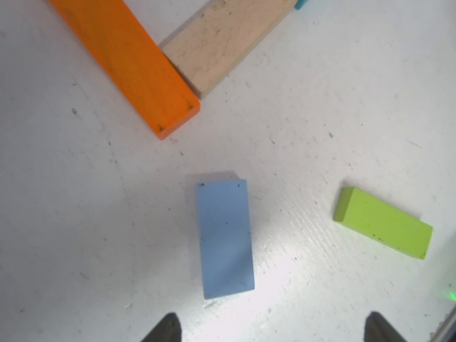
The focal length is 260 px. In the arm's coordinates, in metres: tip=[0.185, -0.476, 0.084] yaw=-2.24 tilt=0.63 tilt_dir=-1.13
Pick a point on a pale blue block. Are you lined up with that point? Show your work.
Pale blue block: pixel (224, 239)
Where the gripper would land if lowered vertically: (229, 273)
Error right in the picture ≈ -0.003 m
Error up in the picture ≈ 0.018 m
Picture right, in the arm's axes = (cos(yaw), sin(yaw)) = (cos(-2.24), sin(-2.24)) = (-0.620, -0.784)
Picture up, in the arm's axes = (-sin(yaw), cos(yaw)) = (0.784, -0.620)
Move = error right × picture right + error up × picture up = -0.003 × (-0.620, -0.784) + 0.018 × (0.784, -0.620) = (0.016, -0.009) m
New position = tip + move = (0.185, -0.476) + (0.016, -0.009) = (0.201, -0.485) m
Length of the move = √(0.016² + (-0.009)²) = 0.018 m
Lined up (within 0.02 m)? 0.018 < 0.02, so yes
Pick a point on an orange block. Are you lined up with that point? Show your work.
Orange block: pixel (112, 41)
Where the gripper would land if lowered vertically: (229, 273)
Error right in the picture ≈ -0.062 m
Error up in the picture ≈ 0.112 m
Picture right, in the arm's axes = (cos(yaw), sin(yaw)) = (cos(-2.24), sin(-2.24)) = (-0.620, -0.784)
Picture up, in the arm's axes = (-sin(yaw), cos(yaw)) = (0.784, -0.620)
Move = error right × picture right + error up × picture up = -0.062 × (-0.620, -0.784) + 0.112 × (0.784, -0.620) = (0.126, -0.021) m
New position = tip + move = (0.185, -0.476) + (0.126, -0.021) = (0.311, -0.497) m
Length of the move = √(0.126² + (-0.021)²) = 0.128 m
Lined up (within 0.02 m)? 0.128 ≥ 0.02, so no
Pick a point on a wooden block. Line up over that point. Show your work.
Wooden block: pixel (230, 25)
Where the gripper would land if lowered vertically: (229, 273)
Error right in the picture ≈ -0.001 m
Error up in the picture ≈ 0.134 m
Picture right, in the arm's axes = (cos(yaw), sin(yaw)) = (cos(-2.24), sin(-2.24)) = (-0.620, -0.784)
Picture up, in the arm's axes = (-sin(yaw), cos(yaw)) = (0.784, -0.620)
Move = error right × picture right + error up × picture up = -0.001 × (-0.620, -0.784) + 0.134 × (0.784, -0.620) = (0.106, -0.082) m
New position = tip + move = (0.185, -0.476) + (0.106, -0.082) = (0.291, -0.558) m
Length of the move = √(0.106² + (-0.082)²) = 0.134 m
Lined up before the move (within 0.02 m)? 0.134 ≥ 0.02, so no
